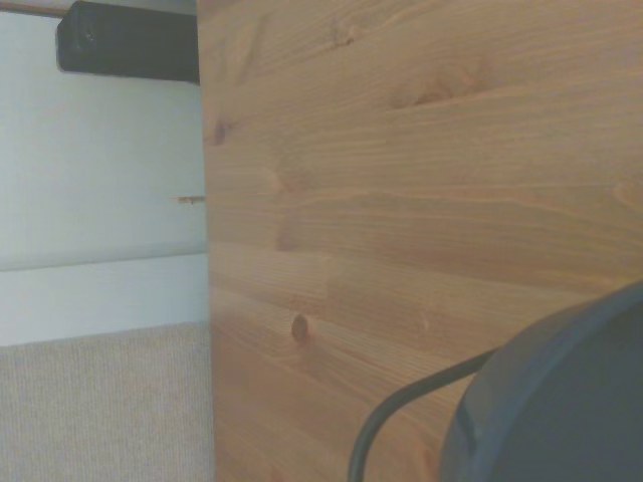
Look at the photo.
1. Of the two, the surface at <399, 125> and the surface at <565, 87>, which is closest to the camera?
The surface at <565, 87>.
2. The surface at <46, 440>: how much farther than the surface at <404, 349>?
Approximately 21.2 centimeters.
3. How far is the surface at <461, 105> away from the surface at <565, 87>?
Approximately 6.0 centimeters.
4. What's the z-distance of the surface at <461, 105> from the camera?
Approximately 30.9 centimeters.
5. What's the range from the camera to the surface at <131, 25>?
Approximately 193.1 centimeters.
